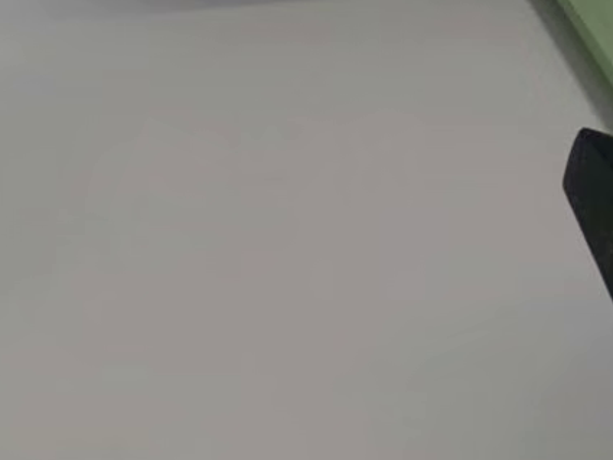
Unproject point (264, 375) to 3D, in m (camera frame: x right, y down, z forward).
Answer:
(-0.015, 0.049, 0.319)

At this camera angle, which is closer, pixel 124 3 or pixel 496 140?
pixel 496 140

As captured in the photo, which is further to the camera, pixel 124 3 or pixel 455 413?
pixel 124 3

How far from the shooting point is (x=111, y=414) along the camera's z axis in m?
0.30

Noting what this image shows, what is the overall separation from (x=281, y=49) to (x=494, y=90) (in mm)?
98

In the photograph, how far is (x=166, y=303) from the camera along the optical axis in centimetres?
33.7

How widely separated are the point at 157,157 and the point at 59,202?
4.7 centimetres

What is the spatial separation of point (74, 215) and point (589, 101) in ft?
0.74

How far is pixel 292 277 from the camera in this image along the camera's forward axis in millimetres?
348

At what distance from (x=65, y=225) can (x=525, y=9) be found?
0.25 meters

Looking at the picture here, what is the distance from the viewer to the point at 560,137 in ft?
1.33

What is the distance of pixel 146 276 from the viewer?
0.34m

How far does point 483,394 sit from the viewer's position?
31.8 centimetres

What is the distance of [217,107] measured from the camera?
41.5 centimetres

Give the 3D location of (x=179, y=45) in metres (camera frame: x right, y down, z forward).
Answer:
(-0.062, -0.090, 0.446)

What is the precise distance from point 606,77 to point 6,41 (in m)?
0.28

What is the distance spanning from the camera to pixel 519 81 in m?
0.43

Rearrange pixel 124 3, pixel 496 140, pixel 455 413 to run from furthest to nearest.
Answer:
pixel 124 3
pixel 496 140
pixel 455 413

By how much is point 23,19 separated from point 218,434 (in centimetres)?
26.3

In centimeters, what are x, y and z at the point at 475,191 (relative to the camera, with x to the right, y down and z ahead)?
(6.4, -1.6, 38.2)

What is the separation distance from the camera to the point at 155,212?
0.37 m

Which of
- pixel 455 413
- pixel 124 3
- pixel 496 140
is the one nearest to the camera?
pixel 455 413
